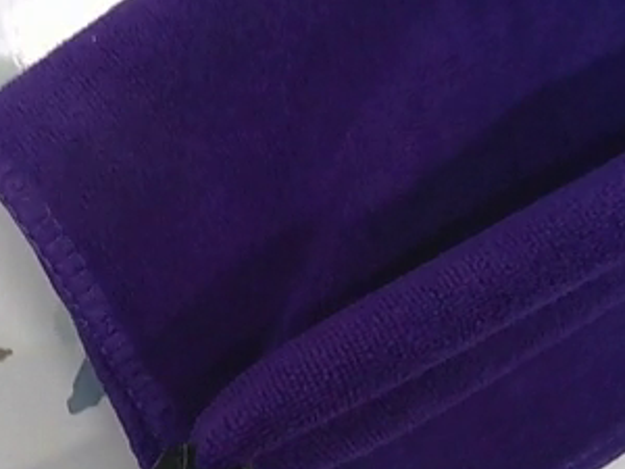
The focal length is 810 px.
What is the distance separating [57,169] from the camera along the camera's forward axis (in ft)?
0.526

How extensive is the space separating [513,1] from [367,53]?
3.5 centimetres

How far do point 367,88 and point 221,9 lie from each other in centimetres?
3.5

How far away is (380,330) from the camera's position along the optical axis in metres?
0.151

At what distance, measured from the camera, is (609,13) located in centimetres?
19.3

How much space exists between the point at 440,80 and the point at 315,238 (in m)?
0.043

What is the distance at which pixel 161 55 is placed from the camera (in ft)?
0.539

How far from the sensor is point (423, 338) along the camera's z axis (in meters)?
0.154

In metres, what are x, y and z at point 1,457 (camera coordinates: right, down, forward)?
(-0.069, 0.049, 0.170)

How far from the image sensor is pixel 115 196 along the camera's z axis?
164 millimetres

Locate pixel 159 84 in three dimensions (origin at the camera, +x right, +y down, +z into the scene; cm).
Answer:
(-3.1, -3.0, 16.5)

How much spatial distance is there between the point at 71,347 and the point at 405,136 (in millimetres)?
86

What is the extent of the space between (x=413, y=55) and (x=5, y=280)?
9.9 cm

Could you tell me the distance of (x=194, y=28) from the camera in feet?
0.544

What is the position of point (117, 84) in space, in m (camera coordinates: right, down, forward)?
(-0.039, -0.029, 0.163)

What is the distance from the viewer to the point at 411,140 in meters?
0.182

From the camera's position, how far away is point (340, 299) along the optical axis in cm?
18.0

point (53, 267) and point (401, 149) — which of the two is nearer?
point (53, 267)

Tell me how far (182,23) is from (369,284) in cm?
6.8

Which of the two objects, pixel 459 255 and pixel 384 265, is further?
pixel 384 265
